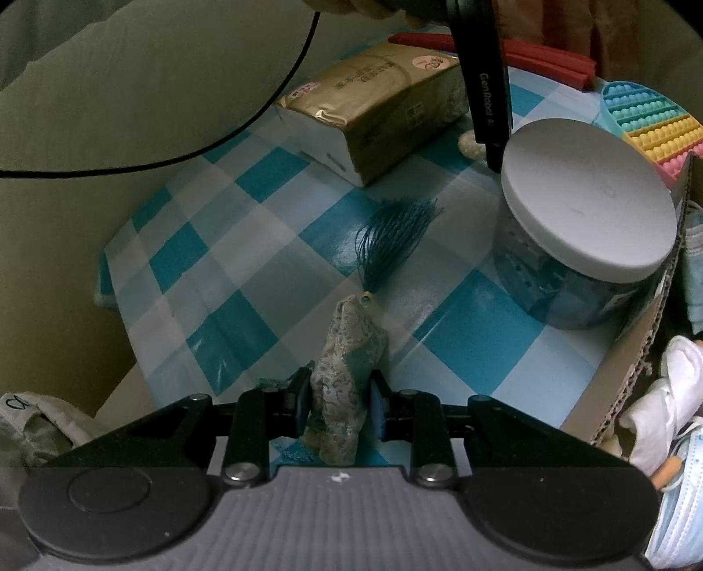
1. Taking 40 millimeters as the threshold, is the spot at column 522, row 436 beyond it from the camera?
yep
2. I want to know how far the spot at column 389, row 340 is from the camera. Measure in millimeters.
around 176 millimeters
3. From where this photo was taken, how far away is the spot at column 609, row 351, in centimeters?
around 13 centimeters
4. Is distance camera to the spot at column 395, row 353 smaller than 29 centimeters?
yep
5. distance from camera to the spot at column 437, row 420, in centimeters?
around 9 centimeters
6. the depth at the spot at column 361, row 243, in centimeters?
around 21 centimeters
